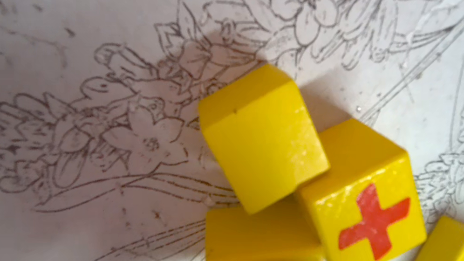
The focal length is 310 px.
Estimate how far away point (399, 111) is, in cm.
10.9
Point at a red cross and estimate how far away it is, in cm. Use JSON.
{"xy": [370, 230], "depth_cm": 8.4}
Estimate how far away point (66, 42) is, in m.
0.08
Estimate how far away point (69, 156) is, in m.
0.09
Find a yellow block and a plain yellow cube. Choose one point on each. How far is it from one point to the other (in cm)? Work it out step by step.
Yellow block: at (361, 202), depth ~ 8.1 cm
Plain yellow cube: at (258, 129), depth ~ 7.4 cm
Difference in the image plane ~ 3.2 cm
Depth difference = 8.1 - 7.4 = 0.7 cm
Total distance = sqrt(difference in the image plane**2 + depth difference**2) = sqrt(3.2**2 + 0.7**2) = 3.3 cm
